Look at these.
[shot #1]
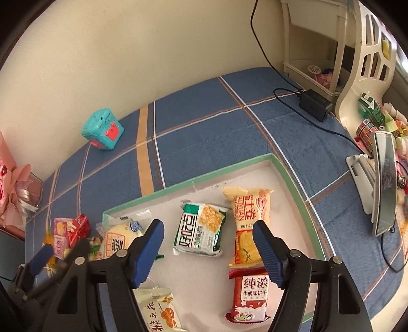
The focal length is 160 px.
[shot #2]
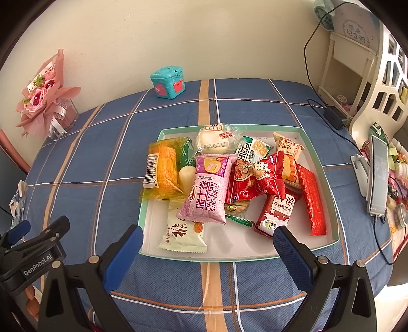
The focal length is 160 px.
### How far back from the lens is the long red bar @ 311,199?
~19.2 centimeters

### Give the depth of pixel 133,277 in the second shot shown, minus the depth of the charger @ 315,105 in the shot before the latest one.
-5.4 centimeters

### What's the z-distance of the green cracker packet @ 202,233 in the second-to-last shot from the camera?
~18.2 centimeters

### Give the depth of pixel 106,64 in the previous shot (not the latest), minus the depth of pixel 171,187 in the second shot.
6.9 centimeters

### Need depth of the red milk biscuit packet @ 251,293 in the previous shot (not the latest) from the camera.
~13.9 centimeters

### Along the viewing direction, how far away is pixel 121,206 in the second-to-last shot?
~22.5 centimeters

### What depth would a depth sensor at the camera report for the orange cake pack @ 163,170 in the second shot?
~20.0 centimeters

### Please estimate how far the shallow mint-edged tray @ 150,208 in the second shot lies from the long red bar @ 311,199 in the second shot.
~24.8 centimeters

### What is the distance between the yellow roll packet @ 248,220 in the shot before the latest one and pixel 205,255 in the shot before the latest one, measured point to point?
~7.1 centimeters

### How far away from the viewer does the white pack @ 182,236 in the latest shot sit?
~19.5 centimeters

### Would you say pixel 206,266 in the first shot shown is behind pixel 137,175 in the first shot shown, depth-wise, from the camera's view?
no

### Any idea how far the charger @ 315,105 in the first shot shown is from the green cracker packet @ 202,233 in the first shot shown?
~32.0 centimeters

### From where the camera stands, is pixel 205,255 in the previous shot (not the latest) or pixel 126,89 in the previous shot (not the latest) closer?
pixel 205,255 in the previous shot (not the latest)

